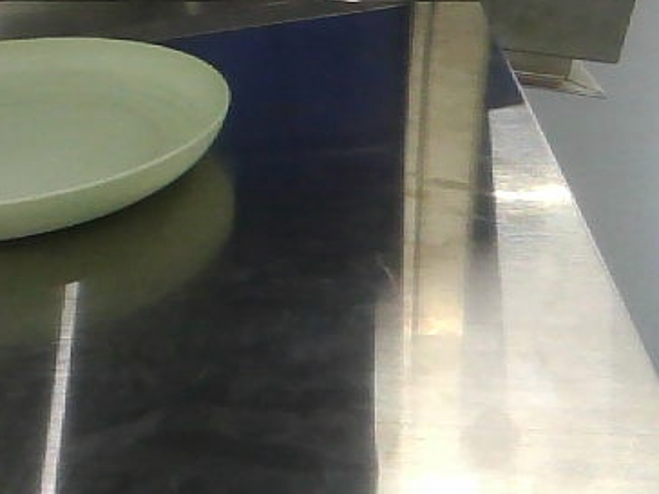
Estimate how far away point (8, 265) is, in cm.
37.6
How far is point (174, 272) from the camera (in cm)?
40.5
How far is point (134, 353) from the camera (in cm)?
31.1
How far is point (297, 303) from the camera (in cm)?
33.7
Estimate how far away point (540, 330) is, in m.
0.320
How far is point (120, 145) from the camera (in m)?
0.462
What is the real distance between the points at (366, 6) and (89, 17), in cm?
24.2
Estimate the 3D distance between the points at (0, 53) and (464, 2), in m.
0.379
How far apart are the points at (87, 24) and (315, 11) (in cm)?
20.0
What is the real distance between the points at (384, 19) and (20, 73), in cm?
38.1
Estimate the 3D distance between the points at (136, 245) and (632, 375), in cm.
21.1
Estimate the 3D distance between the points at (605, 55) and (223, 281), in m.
0.558
